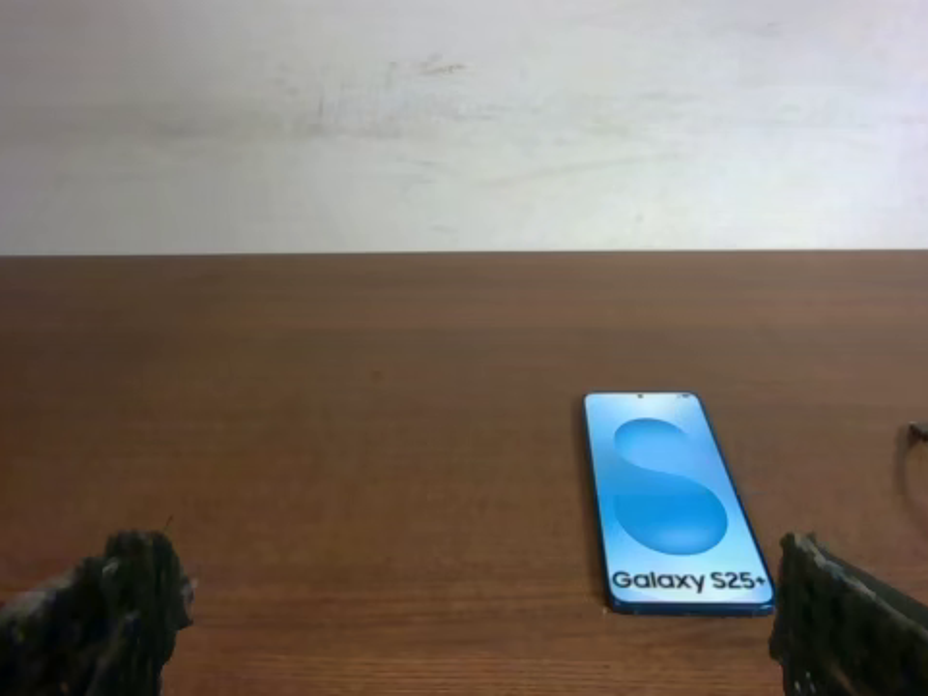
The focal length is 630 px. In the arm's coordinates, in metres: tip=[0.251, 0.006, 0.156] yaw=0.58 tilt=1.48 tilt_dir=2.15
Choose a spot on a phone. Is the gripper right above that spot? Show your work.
Phone: pixel (679, 550)
Going straight down, the gripper lands: below the picture
Error right in the picture ~ 0.088 m
Error up in the picture ~ 0.143 m
Picture right, in the arm's axes = (cos(yaw), sin(yaw)) = (cos(0.58), sin(0.58)) = (0.836, 0.548)
Picture up, in the arm's axes = (-sin(yaw), cos(yaw)) = (-0.548, 0.836)
Move = error right * picture right + error up * picture up = 0.088 * (0.836, 0.548) + 0.143 * (-0.548, 0.836) = (-0.005, 0.168) m
Goal = tip + move = (0.251, 0.006) + (-0.005, 0.168) = (0.246, 0.174) m
Length of the move = sqrt((-0.005)**2 + 0.168**2) = 0.168 m
Lined up (within 0.02 m)? 0.168 >= 0.02, so no
